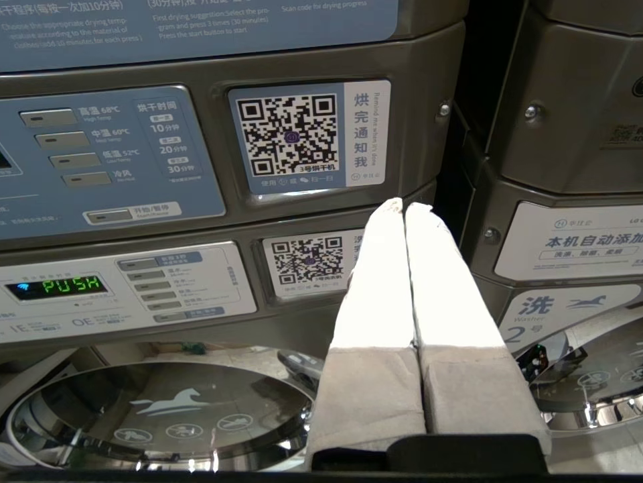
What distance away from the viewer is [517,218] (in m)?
0.38

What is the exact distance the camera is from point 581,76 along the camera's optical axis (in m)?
0.28

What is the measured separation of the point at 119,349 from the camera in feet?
1.63

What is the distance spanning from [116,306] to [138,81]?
229 millimetres

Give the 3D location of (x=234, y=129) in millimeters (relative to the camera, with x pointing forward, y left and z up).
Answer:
(288, 55, 71)

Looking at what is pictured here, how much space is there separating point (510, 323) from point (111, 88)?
0.46 meters

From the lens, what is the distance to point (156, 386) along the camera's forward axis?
59.1 cm

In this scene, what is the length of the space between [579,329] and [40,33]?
0.61 metres

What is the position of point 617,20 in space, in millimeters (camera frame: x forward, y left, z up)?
(245, -176, 131)

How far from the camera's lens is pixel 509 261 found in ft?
1.39

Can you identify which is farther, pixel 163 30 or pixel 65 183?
pixel 65 183

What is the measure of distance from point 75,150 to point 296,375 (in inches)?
15.30

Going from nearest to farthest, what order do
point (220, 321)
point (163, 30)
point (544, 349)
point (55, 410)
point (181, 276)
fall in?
point (163, 30), point (181, 276), point (220, 321), point (544, 349), point (55, 410)

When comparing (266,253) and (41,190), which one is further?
(266,253)

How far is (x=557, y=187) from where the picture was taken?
344 millimetres

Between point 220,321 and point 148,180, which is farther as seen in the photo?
point 220,321

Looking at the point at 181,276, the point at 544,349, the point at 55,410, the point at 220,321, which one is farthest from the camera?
the point at 55,410

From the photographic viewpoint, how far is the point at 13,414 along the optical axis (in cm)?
59.9

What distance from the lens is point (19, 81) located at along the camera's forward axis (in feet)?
0.82

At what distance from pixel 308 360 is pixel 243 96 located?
0.36m

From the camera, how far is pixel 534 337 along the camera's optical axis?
1.757 feet

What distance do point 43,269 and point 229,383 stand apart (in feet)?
0.99

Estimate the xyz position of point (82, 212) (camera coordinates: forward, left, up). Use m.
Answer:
(0.322, 0.165, 0.020)
